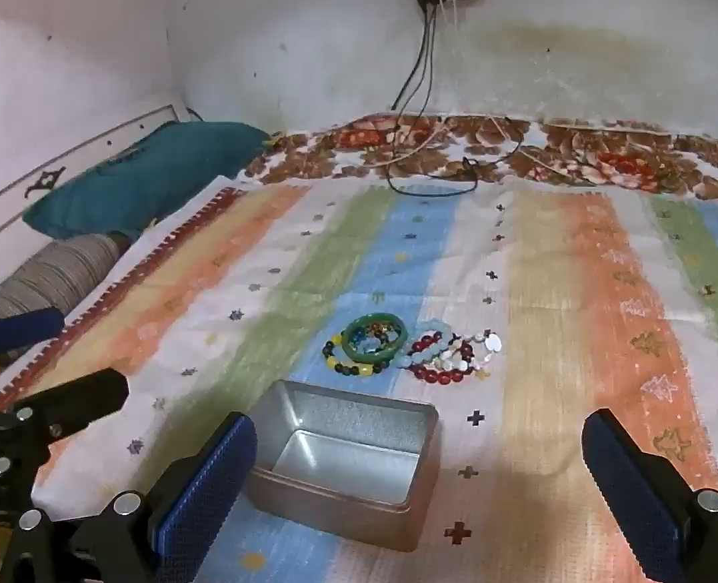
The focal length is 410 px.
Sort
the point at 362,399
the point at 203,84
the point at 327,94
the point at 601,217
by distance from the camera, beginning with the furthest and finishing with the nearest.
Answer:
the point at 203,84, the point at 327,94, the point at 601,217, the point at 362,399

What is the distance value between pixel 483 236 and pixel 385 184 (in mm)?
313

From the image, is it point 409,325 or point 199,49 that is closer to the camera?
point 409,325

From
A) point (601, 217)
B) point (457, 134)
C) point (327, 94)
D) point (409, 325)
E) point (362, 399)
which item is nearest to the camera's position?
point (362, 399)

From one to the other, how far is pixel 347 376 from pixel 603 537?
0.291 m

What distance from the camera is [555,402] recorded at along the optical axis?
13.36 inches

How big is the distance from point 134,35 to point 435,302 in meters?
1.360

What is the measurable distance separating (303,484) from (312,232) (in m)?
0.526

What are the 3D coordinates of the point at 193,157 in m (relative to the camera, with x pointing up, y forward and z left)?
(0.349, 0.983, 0.446)

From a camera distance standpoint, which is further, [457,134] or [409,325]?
[457,134]

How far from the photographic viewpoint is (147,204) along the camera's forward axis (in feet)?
2.771

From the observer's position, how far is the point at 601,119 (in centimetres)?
87.9

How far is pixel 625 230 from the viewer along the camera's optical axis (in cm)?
58.1

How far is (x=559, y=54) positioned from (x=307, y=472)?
3.491ft

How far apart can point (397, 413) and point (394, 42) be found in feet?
3.346

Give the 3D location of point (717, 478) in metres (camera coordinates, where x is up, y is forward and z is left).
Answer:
(-0.160, 0.220, -0.296)

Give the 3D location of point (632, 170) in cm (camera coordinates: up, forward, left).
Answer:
(28.1, 74.1, -59.8)

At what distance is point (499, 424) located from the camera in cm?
33.3

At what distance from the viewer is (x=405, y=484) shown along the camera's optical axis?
0.985 feet

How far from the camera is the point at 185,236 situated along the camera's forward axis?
2.670 ft

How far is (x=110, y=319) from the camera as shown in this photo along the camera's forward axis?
594mm

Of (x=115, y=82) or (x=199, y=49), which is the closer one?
(x=115, y=82)

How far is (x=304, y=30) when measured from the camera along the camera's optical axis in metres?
1.028
